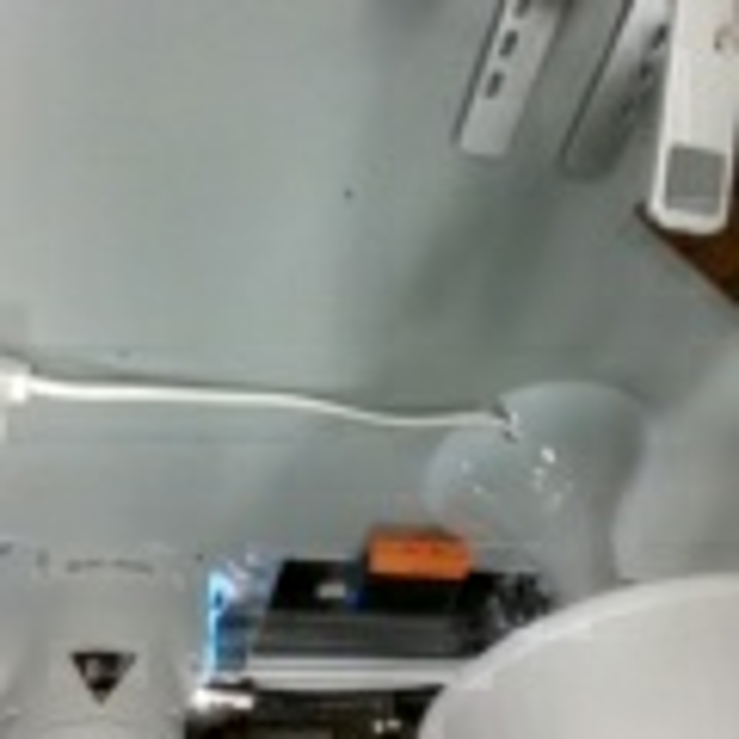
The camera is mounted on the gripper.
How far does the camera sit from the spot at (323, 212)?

~37.8 centimeters

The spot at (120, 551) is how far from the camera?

~48.7 centimeters

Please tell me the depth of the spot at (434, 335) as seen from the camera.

~42.9 centimeters

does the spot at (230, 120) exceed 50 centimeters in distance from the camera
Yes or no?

no

